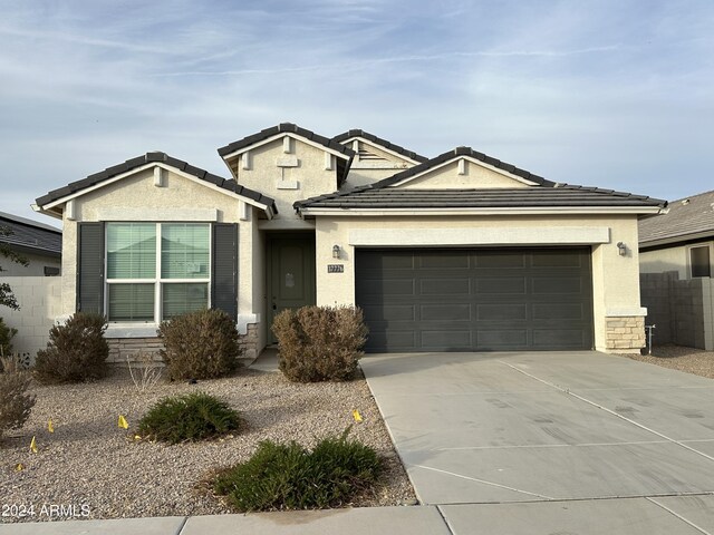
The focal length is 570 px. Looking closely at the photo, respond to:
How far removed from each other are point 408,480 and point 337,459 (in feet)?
2.12

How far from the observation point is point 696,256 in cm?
1683

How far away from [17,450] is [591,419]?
6.25 meters

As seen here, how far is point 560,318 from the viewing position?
40.5ft

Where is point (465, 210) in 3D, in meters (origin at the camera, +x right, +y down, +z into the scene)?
(2.27, -1.20, 11.95)

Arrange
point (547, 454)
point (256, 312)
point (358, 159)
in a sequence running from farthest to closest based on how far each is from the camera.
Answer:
point (358, 159), point (256, 312), point (547, 454)

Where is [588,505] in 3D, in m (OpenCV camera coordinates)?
(1.76, 1.81, 4.36)

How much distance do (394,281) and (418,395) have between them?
462 centimetres

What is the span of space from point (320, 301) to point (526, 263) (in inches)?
179

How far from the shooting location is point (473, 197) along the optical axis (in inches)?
488

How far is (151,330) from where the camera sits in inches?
431

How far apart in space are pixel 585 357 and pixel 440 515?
27.1 feet

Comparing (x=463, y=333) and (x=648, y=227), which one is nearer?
(x=463, y=333)

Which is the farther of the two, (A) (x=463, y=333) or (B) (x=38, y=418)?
(A) (x=463, y=333)

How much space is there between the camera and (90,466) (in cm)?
531

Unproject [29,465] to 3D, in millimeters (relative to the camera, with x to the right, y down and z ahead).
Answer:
(-3065, 1854, 5367)

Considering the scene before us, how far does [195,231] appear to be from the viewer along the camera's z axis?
1126 centimetres

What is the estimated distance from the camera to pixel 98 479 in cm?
496

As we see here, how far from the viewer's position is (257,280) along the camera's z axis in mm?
11969

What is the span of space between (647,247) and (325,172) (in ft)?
39.1

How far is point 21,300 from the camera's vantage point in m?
11.2

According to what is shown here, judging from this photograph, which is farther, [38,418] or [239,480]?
[38,418]

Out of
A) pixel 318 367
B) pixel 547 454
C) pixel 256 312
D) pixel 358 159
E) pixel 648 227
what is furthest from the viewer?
pixel 648 227
